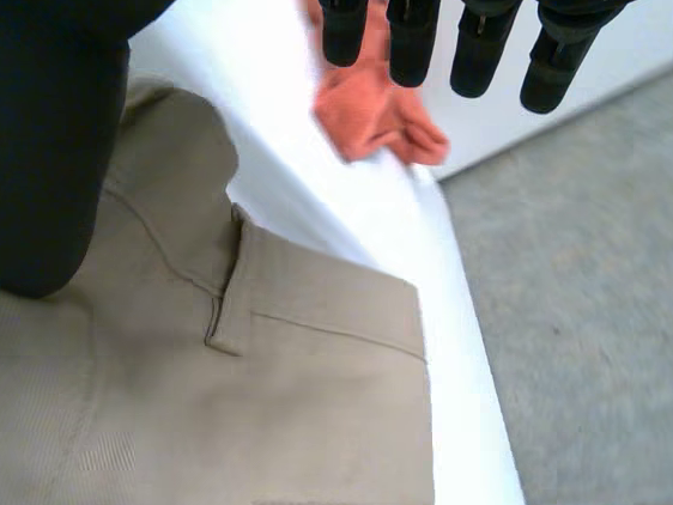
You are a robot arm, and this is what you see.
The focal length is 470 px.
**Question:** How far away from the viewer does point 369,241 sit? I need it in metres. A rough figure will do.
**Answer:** That's 0.47 metres.

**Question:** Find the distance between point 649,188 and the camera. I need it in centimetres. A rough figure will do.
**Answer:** The camera is 68 centimetres from point 649,188.

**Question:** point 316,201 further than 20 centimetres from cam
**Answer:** yes

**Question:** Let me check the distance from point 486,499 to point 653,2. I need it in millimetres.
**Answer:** I get 727 millimetres.

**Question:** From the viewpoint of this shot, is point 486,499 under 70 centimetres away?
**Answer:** yes

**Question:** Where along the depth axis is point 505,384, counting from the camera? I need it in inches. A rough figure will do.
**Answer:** It's 26 inches away.

